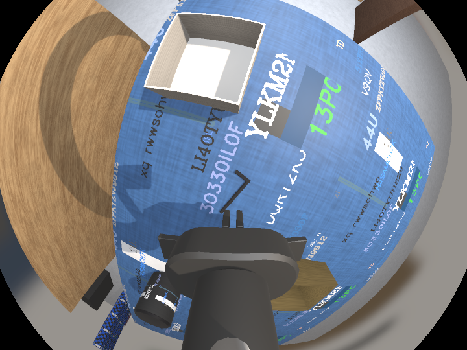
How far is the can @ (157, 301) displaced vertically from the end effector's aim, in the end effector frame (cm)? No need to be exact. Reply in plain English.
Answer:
Roughly 18 cm down.
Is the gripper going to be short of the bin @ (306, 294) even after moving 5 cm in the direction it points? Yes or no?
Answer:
No
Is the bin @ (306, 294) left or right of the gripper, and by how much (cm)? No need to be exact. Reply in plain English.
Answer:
16 cm right, roughly.
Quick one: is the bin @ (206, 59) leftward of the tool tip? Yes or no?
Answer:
Yes
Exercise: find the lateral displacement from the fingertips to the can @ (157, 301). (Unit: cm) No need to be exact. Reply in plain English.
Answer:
From here, 13 cm left.
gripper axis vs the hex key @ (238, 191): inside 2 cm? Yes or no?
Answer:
Yes
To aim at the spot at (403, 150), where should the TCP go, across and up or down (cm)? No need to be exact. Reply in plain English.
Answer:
Needs 36 cm right and 8 cm up to point at the spot at (403, 150).
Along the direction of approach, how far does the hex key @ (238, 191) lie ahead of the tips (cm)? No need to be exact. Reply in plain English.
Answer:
About 6 cm.
